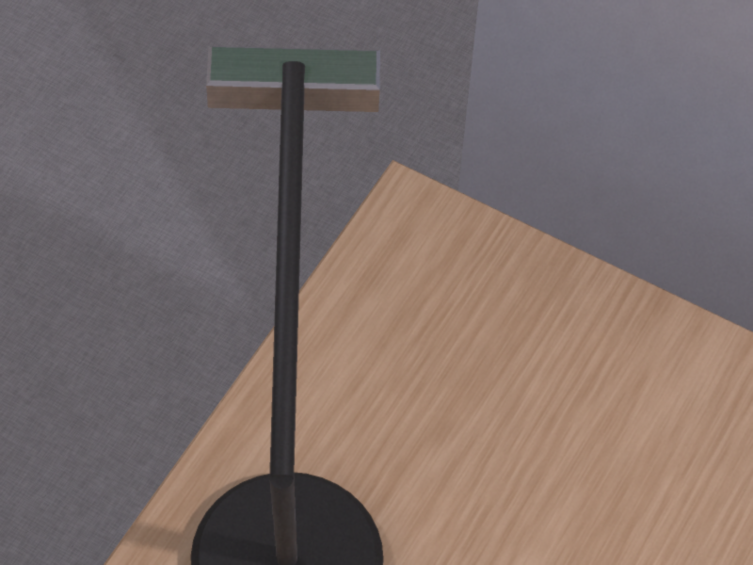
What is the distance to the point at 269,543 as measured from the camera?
4.083 ft

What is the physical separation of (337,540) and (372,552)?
2.2 cm

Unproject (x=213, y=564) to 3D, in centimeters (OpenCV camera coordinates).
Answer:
(-9.5, 16.4, 123.6)

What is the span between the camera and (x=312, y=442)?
4.275 ft

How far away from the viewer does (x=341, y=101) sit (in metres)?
1.111

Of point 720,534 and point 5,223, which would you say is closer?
point 720,534

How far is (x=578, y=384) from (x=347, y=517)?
0.587 feet

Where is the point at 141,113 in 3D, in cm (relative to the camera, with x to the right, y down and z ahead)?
(-28.9, -20.8, 261.5)

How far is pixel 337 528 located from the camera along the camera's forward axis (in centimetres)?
125.1

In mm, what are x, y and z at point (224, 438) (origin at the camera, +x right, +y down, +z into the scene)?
(-93, 96, 1303)

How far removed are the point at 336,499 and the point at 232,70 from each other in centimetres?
29.2

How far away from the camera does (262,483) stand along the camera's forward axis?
1.266 m

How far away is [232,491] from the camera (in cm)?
126.4

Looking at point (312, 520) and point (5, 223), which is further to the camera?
point (5, 223)

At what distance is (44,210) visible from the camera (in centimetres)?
253.1

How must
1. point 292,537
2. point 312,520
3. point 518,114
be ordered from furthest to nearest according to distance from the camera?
point 518,114 > point 312,520 > point 292,537

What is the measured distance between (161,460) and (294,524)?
4.062 ft

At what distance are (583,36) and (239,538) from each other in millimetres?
438

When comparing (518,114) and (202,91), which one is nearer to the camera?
(518,114)

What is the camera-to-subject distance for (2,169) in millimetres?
2562

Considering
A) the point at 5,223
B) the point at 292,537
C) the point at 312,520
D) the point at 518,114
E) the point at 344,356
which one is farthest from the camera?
the point at 5,223

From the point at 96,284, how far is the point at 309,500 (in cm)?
125.4

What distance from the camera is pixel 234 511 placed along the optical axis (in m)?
1.255
